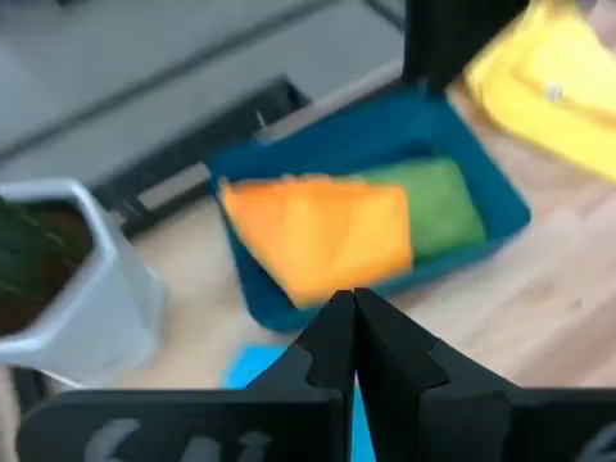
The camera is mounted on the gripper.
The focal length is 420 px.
[request] Guess how far the surface at column 356, row 302 is from the lens. (Unit: millimetres) Just the number.
[reply] 95
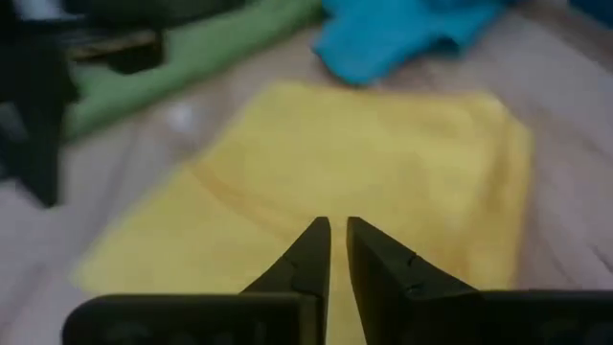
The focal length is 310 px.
[request] Guess how far the surface at column 246, row 111 is from the lens. (Unit: millimetres) Just the number.
[reply] 266
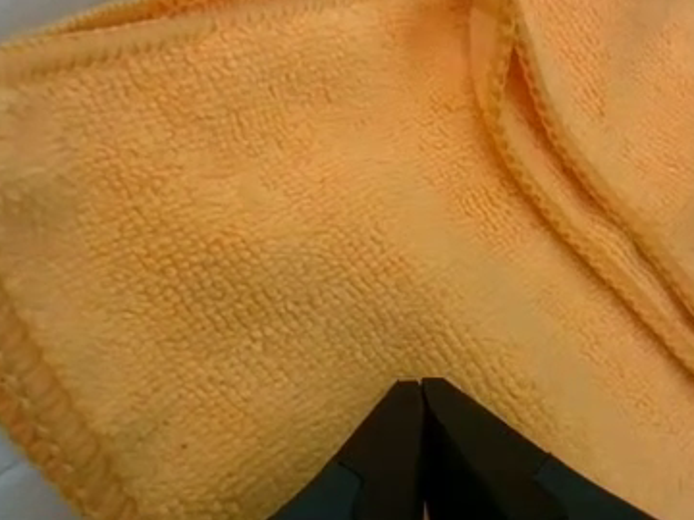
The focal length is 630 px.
[request] Guess how far the surface at column 482, row 85 is from the lens. (Unit: millimetres) Just the number.
[reply] 152
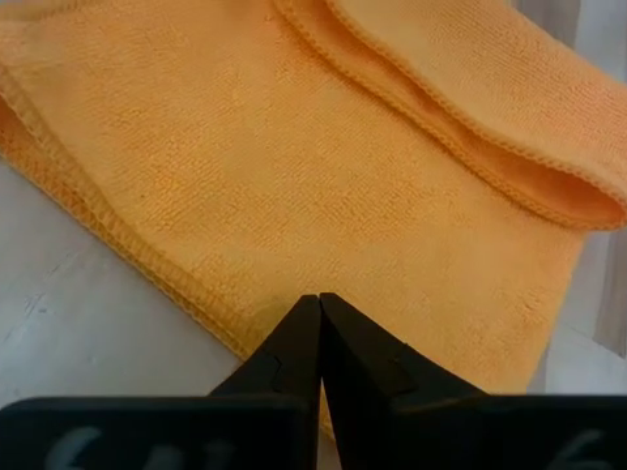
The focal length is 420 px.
[request] Guess how far the surface at column 404, row 330 is from the lens. (Unit: millimetres) Just the number.
[reply] 138
